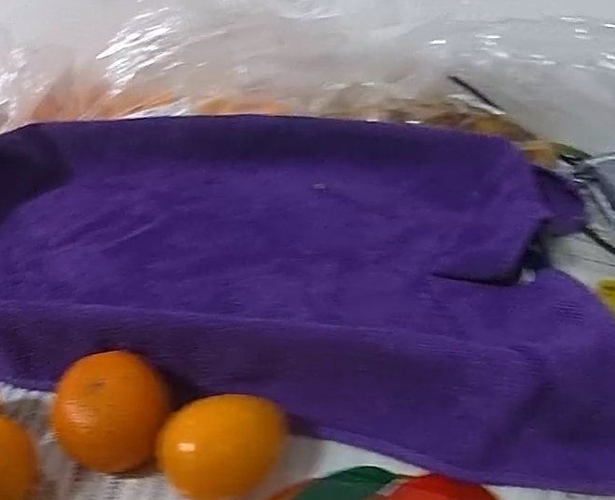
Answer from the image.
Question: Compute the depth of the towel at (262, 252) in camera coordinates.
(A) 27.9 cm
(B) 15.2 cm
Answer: A

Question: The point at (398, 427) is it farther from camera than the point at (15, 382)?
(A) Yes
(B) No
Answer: B

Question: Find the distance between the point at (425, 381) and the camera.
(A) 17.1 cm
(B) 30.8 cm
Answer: A

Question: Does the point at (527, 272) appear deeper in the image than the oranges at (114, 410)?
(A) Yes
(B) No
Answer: A

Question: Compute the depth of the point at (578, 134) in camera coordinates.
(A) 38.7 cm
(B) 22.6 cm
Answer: A

